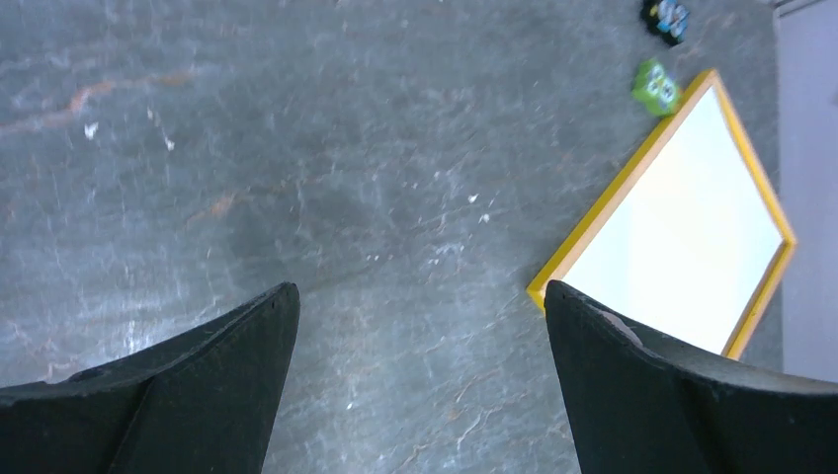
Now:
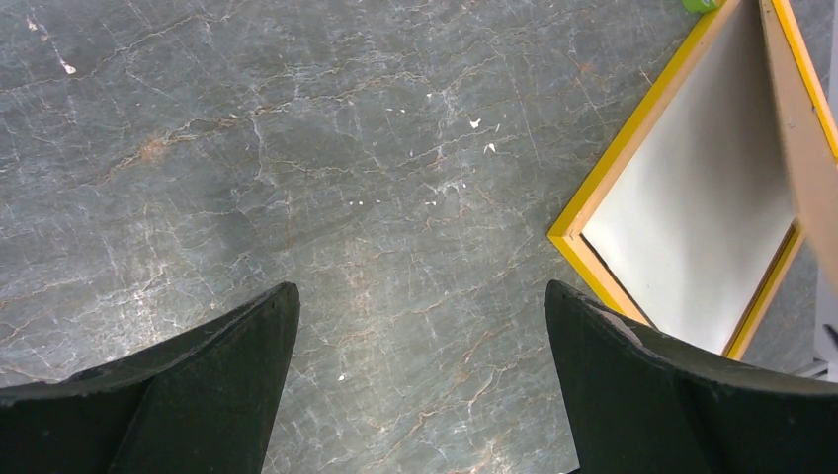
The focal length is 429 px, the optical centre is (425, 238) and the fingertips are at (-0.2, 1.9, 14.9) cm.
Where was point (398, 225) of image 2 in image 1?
[405, 278]
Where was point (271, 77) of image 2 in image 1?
[315, 155]
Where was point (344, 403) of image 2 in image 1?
[350, 430]
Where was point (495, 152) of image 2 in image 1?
[489, 222]
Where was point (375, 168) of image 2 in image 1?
[390, 230]
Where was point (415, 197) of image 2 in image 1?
[421, 255]
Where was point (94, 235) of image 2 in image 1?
[168, 270]
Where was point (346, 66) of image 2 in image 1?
[373, 149]
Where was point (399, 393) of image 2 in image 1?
[398, 425]
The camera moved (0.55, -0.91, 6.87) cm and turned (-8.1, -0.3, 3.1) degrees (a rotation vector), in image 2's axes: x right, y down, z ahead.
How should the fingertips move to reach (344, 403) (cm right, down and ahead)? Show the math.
In image 1: (350, 430)
Lens distortion: small
Corrected for the turn = (350, 430) rotated by (8.1, 0.3, -3.1) degrees = (364, 364)
Parallax in y = 364 - 403 = -39 px
Pixels from centre = 364 - 238 = 126 px
Depth = (focal length * move down - pixels from centre * move ahead) / parallax = (429 * (-0.91) - 126 * 6.87) / (-39) = (-390.39 - 865.62) / (-39) = -1256.01 / (-39) = 32.2 cm
Right of the camera = (x - centre x) * depth / focal length = (344 - 425) * 32.2 / 429 = -6.1 cm
Down from the camera = (y - centre y) * depth / focal length = (403 - 238) * 32.2 / 429 = 12.4 cm
Offset = (right, down, depth) - fingertips = (-6.1, 12.4, 32.2) - (-0.2, 1.9, 14.9) = (-5.9, 10.5, 17.3) cm
Would the fingertips close on that exact spot? no
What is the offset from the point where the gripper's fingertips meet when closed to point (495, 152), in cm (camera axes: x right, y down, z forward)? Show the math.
In image 1: (489, 222)
Lens distortion: small
Corrected for the turn = (489, 222) rotated by (8.1, 0.3, -3.1) degrees = (490, 157)
Parallax in x = 490 - 495 = -5 px, too small to triangulate
Depth by eye: about 36.4 cm
Right of the camera = (x - centre x) * depth / focal length = (495 - 425) * 36.4 / 429 = 5.9 cm
Down from the camera = (y - centre y) * depth / focal length = (152 - 238) * 36.4 / 429 = -7.3 cm
Offset = (right, down, depth) - fingertips = (5.9, -7.3, 36.4) - (-0.2, 1.9, 14.9) = (6.1, -9.2, 21.5) cm
Would the fingertips close on that exact spot? no
